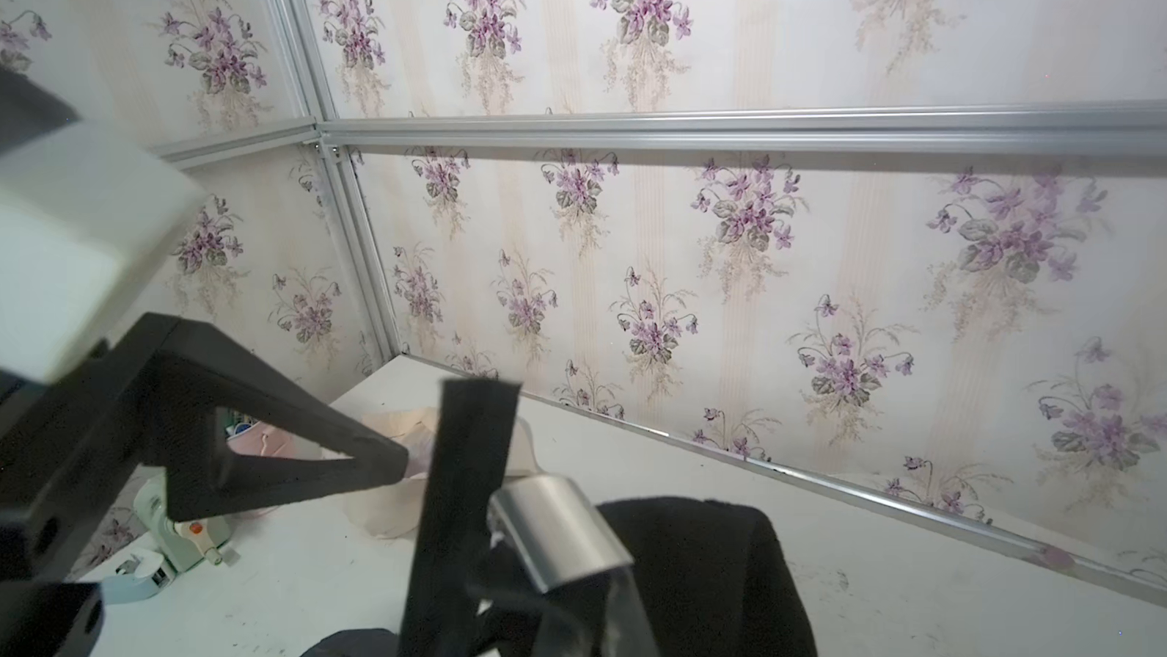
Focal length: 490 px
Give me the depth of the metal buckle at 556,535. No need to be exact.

I'd estimate 3in.

